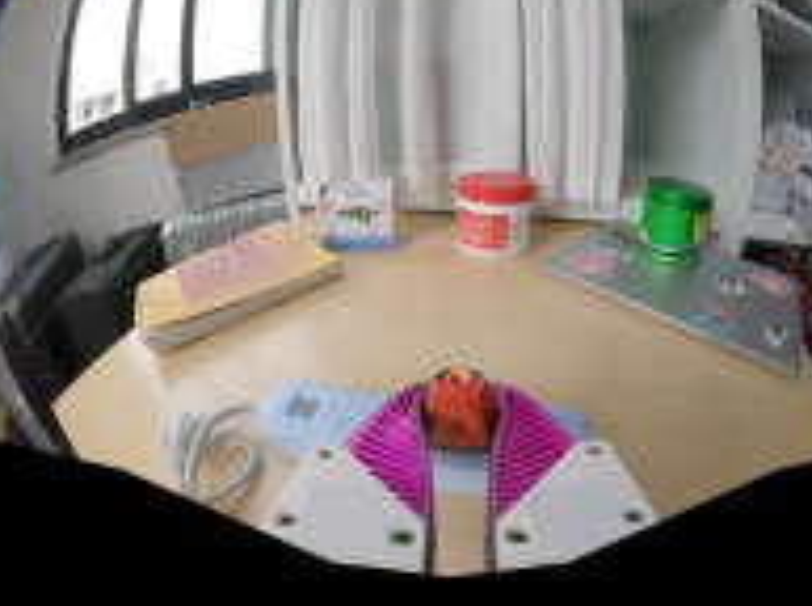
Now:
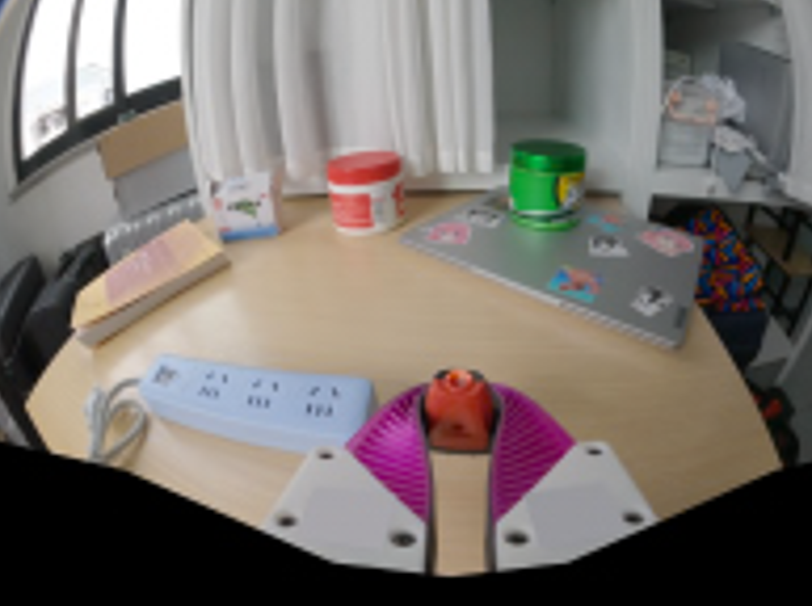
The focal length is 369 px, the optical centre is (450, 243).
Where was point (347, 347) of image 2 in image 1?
[517, 376]
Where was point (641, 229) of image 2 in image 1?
[749, 269]
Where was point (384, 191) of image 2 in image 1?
[522, 214]
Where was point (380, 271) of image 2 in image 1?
[526, 297]
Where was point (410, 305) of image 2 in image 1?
[569, 334]
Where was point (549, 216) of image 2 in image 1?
[679, 253]
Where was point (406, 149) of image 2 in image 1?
[539, 173]
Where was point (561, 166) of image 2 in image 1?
[693, 205]
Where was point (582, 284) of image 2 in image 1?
[722, 318]
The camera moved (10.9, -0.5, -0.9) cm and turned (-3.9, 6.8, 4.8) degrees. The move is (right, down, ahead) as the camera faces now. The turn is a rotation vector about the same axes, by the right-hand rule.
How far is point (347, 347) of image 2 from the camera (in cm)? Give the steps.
Match in image 1: (517, 376)
Lens distortion: too large to triangulate
Depth ≈ 28.0 cm
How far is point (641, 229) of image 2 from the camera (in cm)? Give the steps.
Match in image 1: (749, 269)
Lens distortion: too large to triangulate
Depth ≈ 40.2 cm
